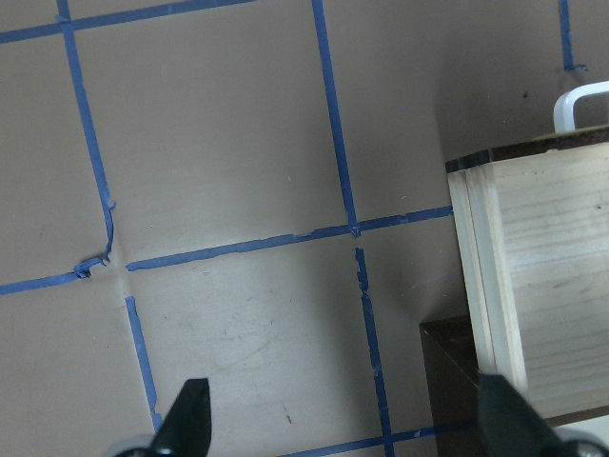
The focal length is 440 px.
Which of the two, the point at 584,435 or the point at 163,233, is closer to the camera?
the point at 584,435

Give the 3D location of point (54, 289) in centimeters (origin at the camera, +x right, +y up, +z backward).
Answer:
(-25.7, -6.1, -44.9)

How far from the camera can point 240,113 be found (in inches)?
17.25

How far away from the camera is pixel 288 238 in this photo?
0.454 meters

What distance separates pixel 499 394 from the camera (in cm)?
13.0

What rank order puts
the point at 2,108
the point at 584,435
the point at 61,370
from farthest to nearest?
the point at 61,370, the point at 2,108, the point at 584,435

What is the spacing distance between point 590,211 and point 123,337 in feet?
1.465

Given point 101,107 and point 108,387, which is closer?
point 101,107

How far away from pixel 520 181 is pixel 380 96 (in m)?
0.166

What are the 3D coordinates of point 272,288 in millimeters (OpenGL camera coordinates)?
(-36, -61, -459)

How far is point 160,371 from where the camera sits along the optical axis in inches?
18.25

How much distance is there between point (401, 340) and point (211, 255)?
0.219 metres

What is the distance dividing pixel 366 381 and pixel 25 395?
1.180 feet

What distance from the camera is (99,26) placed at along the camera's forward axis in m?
0.423

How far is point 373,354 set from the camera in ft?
1.551

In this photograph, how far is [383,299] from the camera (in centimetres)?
46.6

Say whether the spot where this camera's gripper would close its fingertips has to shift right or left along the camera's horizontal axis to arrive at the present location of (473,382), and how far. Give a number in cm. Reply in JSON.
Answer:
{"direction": "right", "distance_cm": 11.6}

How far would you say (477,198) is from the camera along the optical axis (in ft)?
1.006

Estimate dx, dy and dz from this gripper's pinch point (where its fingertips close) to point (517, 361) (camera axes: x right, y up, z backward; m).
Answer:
(0.129, -0.031, -0.137)

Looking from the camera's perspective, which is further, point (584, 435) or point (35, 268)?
point (35, 268)

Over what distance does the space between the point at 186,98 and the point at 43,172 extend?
15.9 cm

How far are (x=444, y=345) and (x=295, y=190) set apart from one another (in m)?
0.206

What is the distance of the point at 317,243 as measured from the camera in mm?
456

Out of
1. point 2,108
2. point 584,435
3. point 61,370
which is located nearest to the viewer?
point 584,435

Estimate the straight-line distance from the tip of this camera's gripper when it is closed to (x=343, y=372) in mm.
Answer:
328

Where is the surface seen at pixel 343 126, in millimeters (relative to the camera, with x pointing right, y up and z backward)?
(37, 105, -444)

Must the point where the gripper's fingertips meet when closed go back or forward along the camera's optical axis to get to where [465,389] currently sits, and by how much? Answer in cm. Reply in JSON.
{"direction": "forward", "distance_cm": 20.0}
